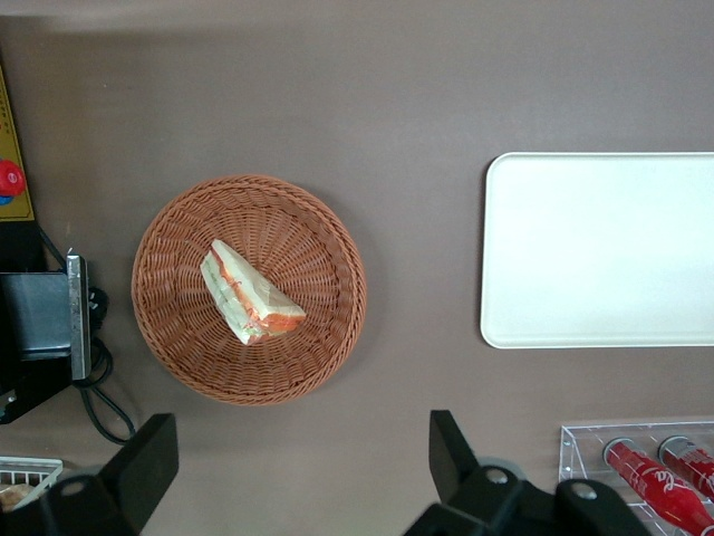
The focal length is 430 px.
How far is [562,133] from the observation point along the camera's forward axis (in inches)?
22.32

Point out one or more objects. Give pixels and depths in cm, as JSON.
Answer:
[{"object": "cream tray", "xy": [598, 247], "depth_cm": 58.9}, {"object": "round reddish-brown basket", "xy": [324, 345], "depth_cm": 58.3}, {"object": "sandwich", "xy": [249, 293], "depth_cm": 48.7}]

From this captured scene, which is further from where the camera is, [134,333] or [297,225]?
[134,333]

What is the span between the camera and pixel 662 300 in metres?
0.60

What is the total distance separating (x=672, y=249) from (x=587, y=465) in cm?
33.5

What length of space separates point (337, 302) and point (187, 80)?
34.5 centimetres

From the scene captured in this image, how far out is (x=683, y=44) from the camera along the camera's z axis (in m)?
0.55

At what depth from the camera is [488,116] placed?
0.56 m

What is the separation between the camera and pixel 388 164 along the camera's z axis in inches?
22.53

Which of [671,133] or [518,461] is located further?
[518,461]

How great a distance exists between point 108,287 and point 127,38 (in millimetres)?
325

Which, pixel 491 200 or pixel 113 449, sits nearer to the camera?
pixel 491 200

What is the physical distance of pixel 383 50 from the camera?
1.804ft

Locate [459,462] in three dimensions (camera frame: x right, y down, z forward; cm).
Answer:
(2.7, 5.1, 11.6)

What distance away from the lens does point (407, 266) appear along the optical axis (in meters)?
0.59

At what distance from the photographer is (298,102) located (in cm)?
55.9

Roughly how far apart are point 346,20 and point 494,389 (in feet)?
1.76

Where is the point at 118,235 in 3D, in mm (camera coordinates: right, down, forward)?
(-327, -53, 583)
